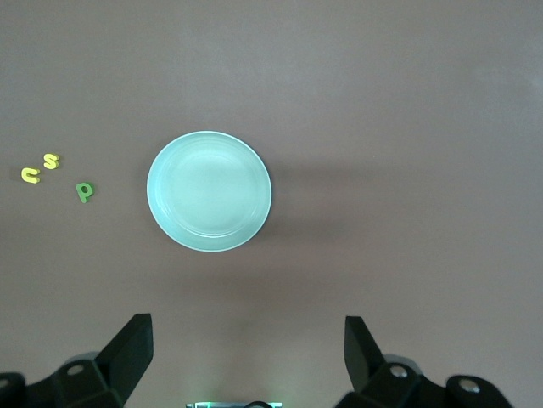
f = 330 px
(1) How far across, left or right, is the blue plate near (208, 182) from the jaws? Tell me briefly.
Solution: Looks like 3.7 in left.
(2) Operator here: in the gripper camera, should I jog up or down to aim at the blue plate? Tell me briefly.
Solution: Up, toward the blue plate.
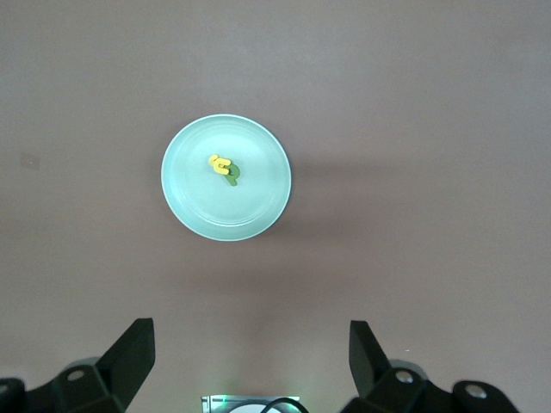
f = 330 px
(3) How far across, left or right, is the blue plate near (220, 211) from the jaws? Tell me briefly.
Solution: Looks like 3.1 in left.
